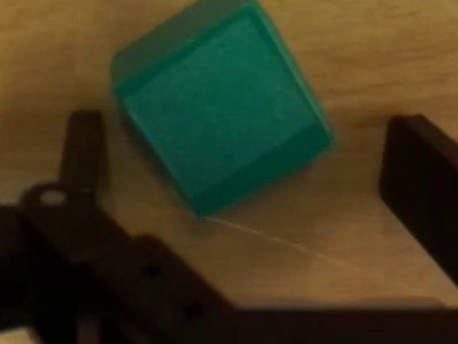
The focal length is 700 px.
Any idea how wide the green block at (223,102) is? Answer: Around 3.5 centimeters across.
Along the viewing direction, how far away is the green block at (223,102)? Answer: That's 14.0 centimeters.
